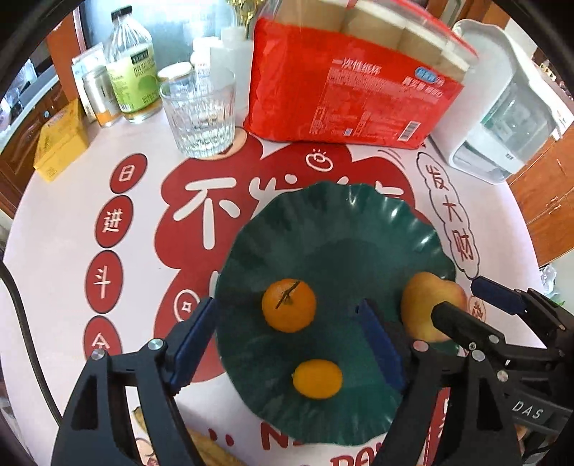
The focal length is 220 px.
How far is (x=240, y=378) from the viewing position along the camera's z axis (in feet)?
0.437

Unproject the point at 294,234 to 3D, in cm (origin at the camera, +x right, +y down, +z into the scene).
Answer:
(0.8, -0.7, 19.0)

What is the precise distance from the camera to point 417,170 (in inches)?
11.11

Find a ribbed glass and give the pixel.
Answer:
[199, 115]

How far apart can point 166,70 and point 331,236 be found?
1.068 ft

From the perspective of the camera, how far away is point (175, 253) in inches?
7.31

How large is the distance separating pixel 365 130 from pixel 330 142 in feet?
0.166

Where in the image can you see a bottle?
(133, 75)

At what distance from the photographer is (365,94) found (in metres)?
0.188

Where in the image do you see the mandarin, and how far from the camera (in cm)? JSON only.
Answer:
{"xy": [289, 305], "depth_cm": 14.7}

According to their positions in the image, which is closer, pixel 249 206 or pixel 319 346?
pixel 319 346

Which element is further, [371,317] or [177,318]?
[177,318]

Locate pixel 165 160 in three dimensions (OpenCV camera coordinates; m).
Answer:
(-0.145, -0.100, 0.225)

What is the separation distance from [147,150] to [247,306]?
0.775ft

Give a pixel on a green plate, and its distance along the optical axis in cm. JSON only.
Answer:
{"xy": [334, 222], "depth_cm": 20.3}

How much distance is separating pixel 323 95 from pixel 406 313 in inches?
8.70

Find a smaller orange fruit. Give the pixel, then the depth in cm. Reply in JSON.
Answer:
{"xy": [318, 379], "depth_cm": 13.3}

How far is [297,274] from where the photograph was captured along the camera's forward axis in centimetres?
18.5

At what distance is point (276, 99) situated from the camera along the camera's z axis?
0.632 ft

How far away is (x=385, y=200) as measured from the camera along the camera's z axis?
0.211 m

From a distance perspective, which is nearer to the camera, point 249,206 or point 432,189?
point 249,206

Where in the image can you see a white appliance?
(502,104)

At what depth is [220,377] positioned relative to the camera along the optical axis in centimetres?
15.0
